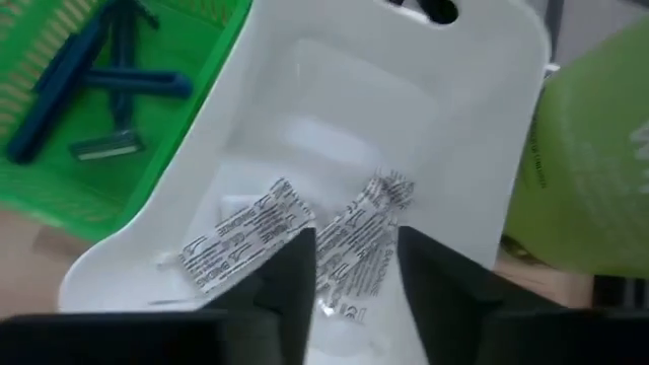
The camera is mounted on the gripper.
**Question:** Would the white basket @ (477, 152) be more than 9 cm from the camera in this shot?
[A] Yes [B] No
**Answer:** [A]

**Question:** distance from camera to the surface at (452, 282)?
[A] 6.9 cm [B] 4.4 cm
**Answer:** [A]

**Question:** Would you say the surface at (267, 273) lies more than 13 cm from where the camera is?
[A] Yes [B] No
**Answer:** [B]

**Question:** What's the spatial distance between the white basket @ (477, 152) and the surface at (452, 282)?
[A] 21.0 cm [B] 11.0 cm
**Answer:** [B]

**Question:** between the surface at (491, 281) and the surface at (363, 140) which is further from camera
[A] the surface at (363, 140) [B] the surface at (491, 281)
**Answer:** [A]

**Question:** Is it the surface at (631, 281) or the surface at (478, 125) that's farther from the camera?
[A] the surface at (631, 281) [B] the surface at (478, 125)
**Answer:** [A]

**Question:** If I'm looking through this camera, how far away is the surface at (449, 233)?
[A] 31.7 cm [B] 7.9 cm [C] 15.8 cm [D] 3.9 cm
**Answer:** [C]

**Question:** I want to know how far the surface at (449, 233) is from the surface at (478, 125).
[A] 45.9 cm [B] 23.3 cm [C] 6.0 cm [D] 11.8 cm
**Answer:** [C]

